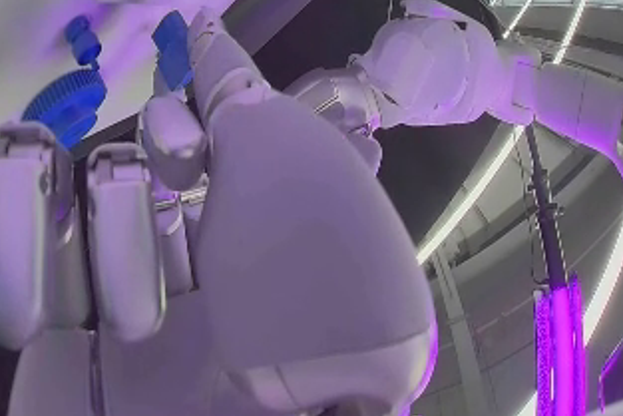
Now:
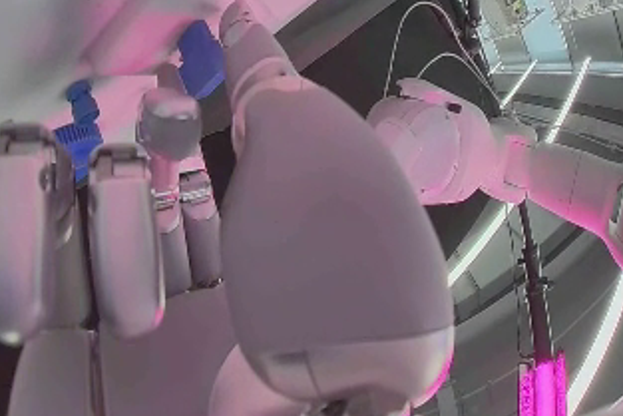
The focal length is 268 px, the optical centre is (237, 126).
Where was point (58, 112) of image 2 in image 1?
[58, 58]
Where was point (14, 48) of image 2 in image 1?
out of view
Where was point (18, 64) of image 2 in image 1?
out of view
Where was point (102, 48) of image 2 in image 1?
out of view
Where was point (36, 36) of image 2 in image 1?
out of view
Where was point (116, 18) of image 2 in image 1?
out of view
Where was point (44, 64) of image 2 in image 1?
out of view
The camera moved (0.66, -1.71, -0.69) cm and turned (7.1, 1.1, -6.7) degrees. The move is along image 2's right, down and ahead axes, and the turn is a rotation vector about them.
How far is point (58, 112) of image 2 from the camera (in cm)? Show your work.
Same point in image 1: (58, 58)
Lens distortion: too large to triangulate
Estimated depth ≈ 12.9 cm
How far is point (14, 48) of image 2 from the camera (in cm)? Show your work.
Same point in image 1: out of view, so can't triangulate
Estimated depth ≈ 7.3 cm
